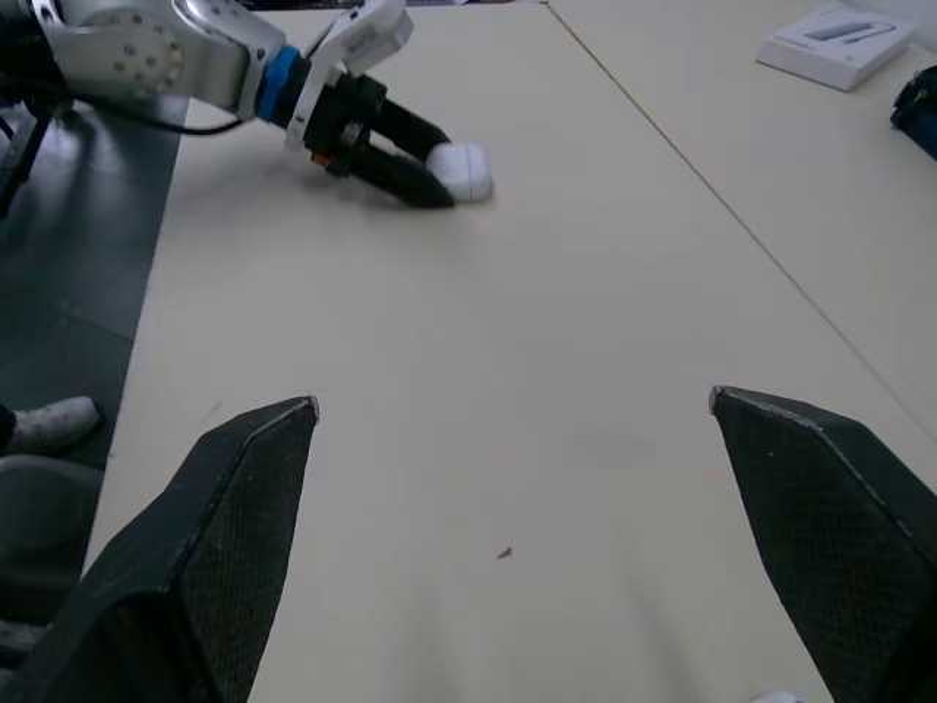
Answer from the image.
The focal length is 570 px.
I'm curious how wide the white earbud near (460, 164) is. I need it in m.
Answer:
0.040 m
